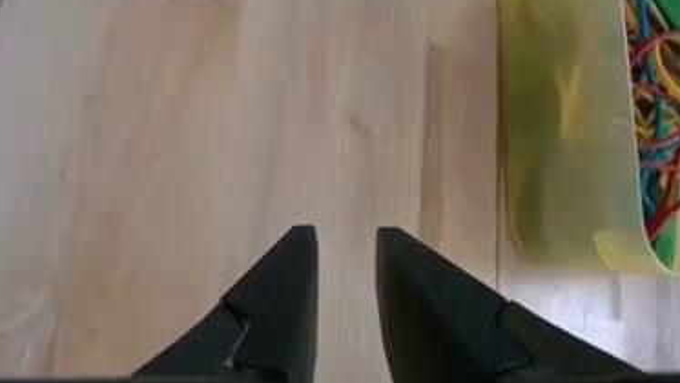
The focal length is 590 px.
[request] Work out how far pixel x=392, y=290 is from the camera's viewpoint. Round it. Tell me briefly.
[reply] About 10 cm from the camera.
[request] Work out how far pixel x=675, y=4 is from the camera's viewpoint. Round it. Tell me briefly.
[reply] About 28 cm from the camera.
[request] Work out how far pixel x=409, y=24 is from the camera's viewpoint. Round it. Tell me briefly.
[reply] About 26 cm from the camera.
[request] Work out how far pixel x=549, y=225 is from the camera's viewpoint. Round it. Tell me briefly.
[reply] About 25 cm from the camera.
